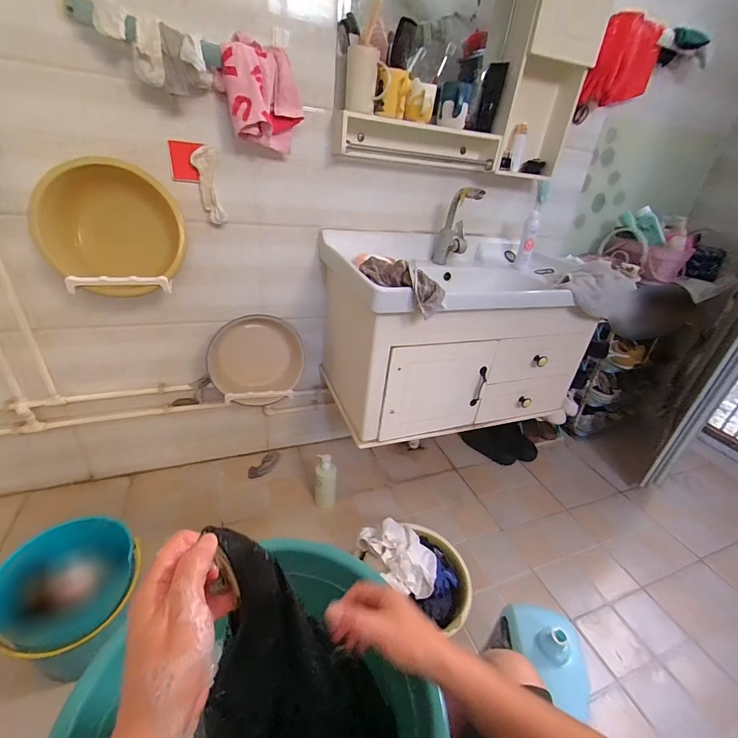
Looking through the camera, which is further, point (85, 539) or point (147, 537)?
point (147, 537)

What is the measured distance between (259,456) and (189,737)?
1.33 m

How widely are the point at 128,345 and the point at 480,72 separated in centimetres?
135.2

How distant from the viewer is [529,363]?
1134mm

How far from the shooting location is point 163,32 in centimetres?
74.9

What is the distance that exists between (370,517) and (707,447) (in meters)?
1.83

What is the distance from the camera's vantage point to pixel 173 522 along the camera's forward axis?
1274 millimetres

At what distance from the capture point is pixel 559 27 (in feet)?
3.32

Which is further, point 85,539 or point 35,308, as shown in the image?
point 35,308

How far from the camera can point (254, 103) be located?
82.7 cm

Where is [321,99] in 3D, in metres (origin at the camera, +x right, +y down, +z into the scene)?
(-0.129, -0.739, 1.003)

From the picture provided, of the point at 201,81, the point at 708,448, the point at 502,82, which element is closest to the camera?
the point at 201,81

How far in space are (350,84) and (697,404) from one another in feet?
5.50

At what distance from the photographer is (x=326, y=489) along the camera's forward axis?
125.2 cm

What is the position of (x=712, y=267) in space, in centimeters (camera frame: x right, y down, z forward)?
(139.3, -41.0, 148.1)

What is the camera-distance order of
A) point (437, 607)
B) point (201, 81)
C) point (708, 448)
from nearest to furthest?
point (201, 81) < point (437, 607) < point (708, 448)

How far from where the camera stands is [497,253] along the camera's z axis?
1.33 metres

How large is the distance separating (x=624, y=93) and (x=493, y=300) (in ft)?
2.35

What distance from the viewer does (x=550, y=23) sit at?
1.02 metres

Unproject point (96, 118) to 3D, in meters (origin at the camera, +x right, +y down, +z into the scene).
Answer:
(-0.640, -0.590, 0.860)

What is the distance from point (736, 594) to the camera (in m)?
1.19

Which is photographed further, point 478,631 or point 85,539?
point 478,631

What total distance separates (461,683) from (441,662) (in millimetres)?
23
